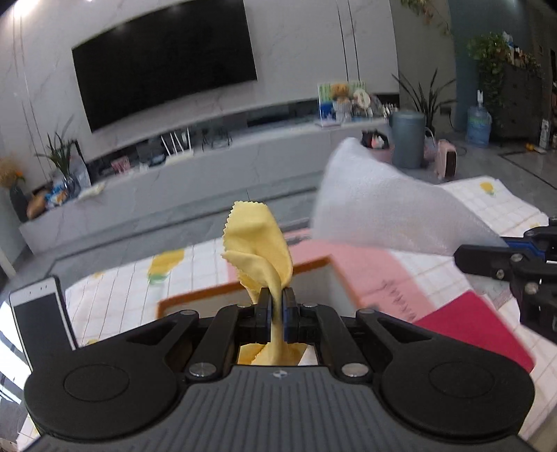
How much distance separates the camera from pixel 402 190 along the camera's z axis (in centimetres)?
13.1

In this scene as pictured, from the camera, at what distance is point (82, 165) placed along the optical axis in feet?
4.848

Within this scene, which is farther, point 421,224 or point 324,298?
point 324,298

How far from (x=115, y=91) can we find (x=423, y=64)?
2.364m

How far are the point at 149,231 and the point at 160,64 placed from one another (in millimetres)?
1066

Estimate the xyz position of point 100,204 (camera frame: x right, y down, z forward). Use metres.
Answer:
(-1.242, -0.188, 1.486)

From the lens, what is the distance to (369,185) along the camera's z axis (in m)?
0.137

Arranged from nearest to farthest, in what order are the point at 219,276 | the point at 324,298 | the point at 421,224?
1. the point at 421,224
2. the point at 324,298
3. the point at 219,276

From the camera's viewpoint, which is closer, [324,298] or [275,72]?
[324,298]

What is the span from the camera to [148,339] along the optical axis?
75mm

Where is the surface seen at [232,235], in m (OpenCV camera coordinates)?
(-0.029, 0.003, 0.156)

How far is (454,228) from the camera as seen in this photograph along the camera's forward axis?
0.126 m

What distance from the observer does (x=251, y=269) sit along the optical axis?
0.481 feet

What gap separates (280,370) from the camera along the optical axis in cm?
6.0

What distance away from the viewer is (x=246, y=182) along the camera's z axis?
5.443 ft

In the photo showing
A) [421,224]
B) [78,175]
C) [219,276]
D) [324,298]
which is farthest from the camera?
[78,175]

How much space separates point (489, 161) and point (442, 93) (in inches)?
29.32

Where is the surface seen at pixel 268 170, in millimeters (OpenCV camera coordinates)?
(-70, -399, 1648)

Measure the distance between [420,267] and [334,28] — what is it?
1.810 m

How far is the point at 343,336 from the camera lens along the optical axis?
7.6 cm

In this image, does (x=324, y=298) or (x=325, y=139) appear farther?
(x=325, y=139)

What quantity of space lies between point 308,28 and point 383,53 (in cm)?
62.6

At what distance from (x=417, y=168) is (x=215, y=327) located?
6.091 feet
